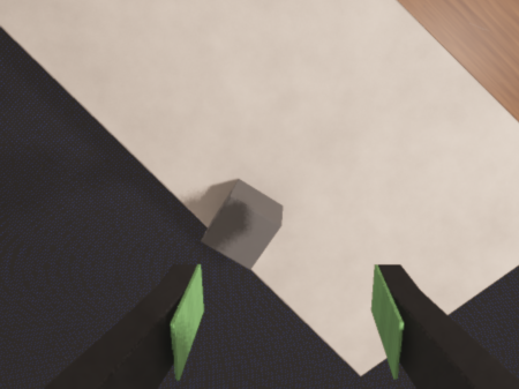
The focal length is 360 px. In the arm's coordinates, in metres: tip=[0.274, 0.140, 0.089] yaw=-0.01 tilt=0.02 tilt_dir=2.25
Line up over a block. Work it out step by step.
Block: at (243, 224)
Where the gripper would land: (290, 169)
Gap right in the image ≈ -0.037 m
Gap up in the image ≈ -0.032 m
Image right, in the arm's axes = (cos(yaw), sin(yaw)) = (cos(-0.01), sin(-0.01)) = (1.000, -0.010)
Image up, in the arm's axes = (-sin(yaw), cos(yaw)) = (0.010, 1.000)
Move = gap right * image right + gap up * image up = -0.037 * (1.000, -0.010) + (-0.032) * (0.010, 1.000) = (-0.037, -0.032) m
Target = tip + move = (0.274, 0.140) + (-0.037, -0.032) = (0.237, 0.108) m
Distance to move = sqrt((-0.037)^2 + (-0.032)^2) = 0.049 m
Lined up before the move (within 0.02 m)? 0.049 >= 0.02, so no
